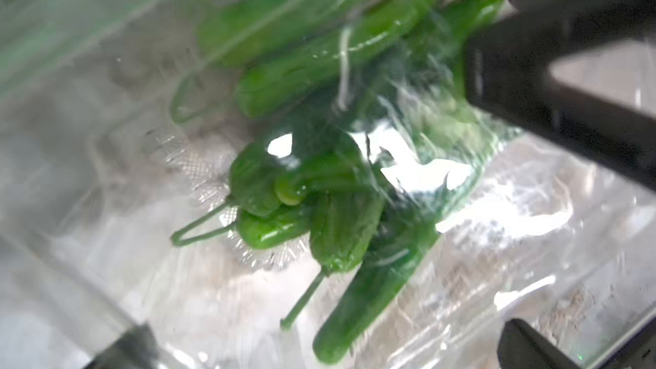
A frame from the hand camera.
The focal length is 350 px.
The separation between the fingertips and the small green pepper at (x=283, y=77) measures 71 millimeters.
